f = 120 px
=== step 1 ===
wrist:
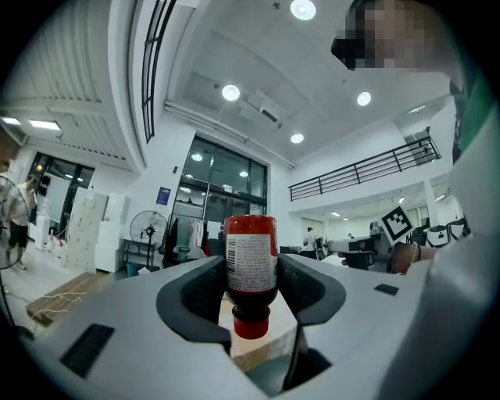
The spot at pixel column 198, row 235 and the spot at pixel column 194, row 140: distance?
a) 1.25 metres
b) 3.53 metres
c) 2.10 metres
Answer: b
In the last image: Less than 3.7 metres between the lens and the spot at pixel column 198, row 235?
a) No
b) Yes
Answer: b
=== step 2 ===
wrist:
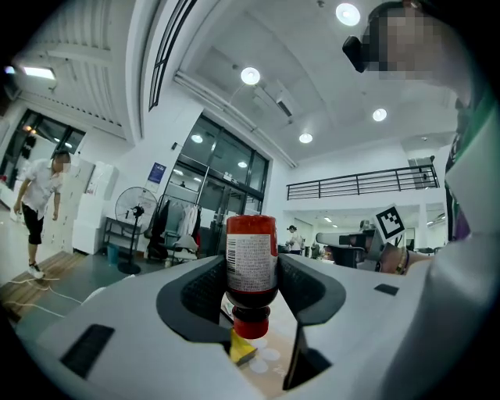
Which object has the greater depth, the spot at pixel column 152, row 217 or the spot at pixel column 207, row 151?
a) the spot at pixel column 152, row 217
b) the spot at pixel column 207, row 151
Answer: b
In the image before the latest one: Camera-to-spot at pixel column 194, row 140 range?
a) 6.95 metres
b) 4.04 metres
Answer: b
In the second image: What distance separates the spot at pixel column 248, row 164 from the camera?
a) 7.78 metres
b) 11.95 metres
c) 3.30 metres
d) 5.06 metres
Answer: d
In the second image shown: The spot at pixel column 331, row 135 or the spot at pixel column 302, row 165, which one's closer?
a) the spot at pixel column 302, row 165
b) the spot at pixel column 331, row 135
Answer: b
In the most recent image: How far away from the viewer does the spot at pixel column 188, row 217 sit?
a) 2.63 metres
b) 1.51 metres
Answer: a
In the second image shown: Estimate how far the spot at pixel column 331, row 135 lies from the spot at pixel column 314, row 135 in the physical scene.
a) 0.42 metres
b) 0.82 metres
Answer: b
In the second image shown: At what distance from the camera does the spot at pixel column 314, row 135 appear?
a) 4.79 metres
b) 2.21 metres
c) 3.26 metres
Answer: a
